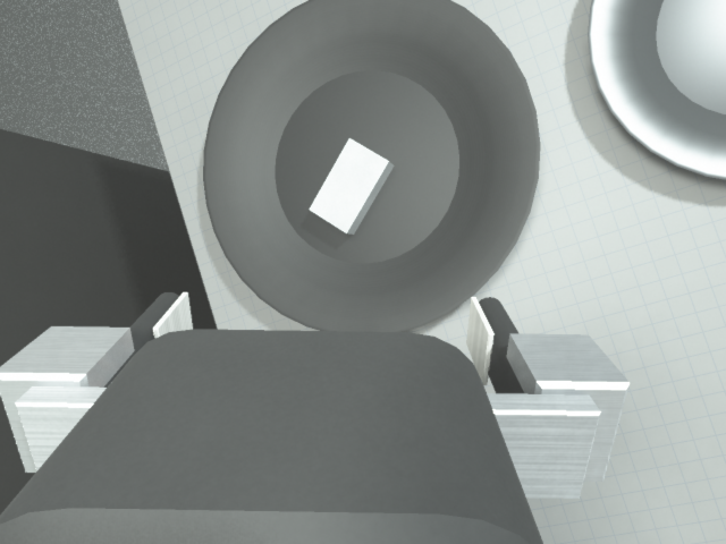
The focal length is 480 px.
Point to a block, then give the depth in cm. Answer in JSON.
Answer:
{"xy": [351, 187], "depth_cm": 37.3}

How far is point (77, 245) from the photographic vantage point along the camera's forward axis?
2.436ft

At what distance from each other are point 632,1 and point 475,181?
156 millimetres

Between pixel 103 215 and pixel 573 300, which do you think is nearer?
pixel 573 300

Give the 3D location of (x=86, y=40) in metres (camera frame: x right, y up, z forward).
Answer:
(-0.820, 0.689, 1.427)

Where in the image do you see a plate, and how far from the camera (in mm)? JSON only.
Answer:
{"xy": [398, 108], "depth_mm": 380}

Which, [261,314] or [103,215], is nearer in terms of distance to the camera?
[261,314]

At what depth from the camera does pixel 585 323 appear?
1.154 ft

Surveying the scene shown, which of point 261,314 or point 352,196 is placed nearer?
point 352,196

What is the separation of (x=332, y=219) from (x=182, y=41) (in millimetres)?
227

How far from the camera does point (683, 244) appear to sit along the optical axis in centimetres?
33.3

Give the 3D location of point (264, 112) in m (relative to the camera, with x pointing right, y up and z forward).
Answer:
(-0.083, 0.135, 0.406)

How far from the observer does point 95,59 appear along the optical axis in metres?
1.421

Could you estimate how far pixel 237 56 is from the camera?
422 mm

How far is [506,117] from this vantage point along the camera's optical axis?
0.345 meters

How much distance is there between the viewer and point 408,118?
0.378m

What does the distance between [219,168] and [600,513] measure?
0.402 meters

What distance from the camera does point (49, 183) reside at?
0.730 metres

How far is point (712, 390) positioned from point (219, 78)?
1.502 feet
